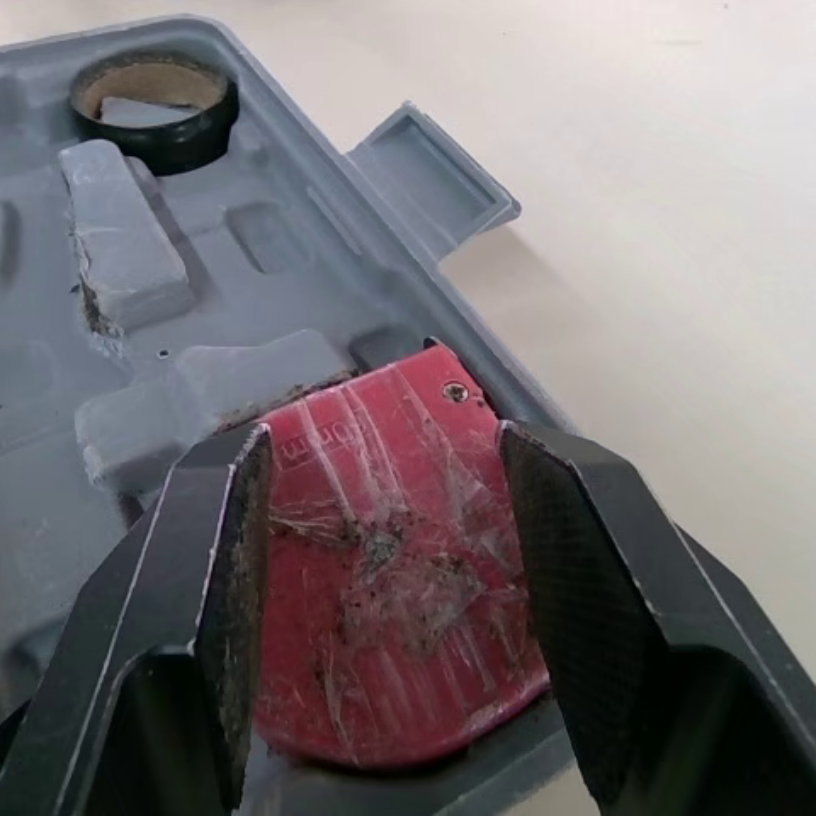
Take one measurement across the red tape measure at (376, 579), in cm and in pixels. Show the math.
True span: about 5.4 cm
Opposite edges: (339, 385), (413, 765)
Apparent span = sqrt((413 - 339)^2 + (765 - 385)^2) = 387 px
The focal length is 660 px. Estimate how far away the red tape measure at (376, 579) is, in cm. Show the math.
Depth = focal length * true span / apparent span = 660 * 5.4 / 387 = 9.2 cm
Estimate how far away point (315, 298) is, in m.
0.14
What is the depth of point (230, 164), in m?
0.16
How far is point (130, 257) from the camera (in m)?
0.13
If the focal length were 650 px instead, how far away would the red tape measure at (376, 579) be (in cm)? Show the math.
Depth = focal length * true span / apparent span = 650 * 5.4 / 387 = 9.1 cm
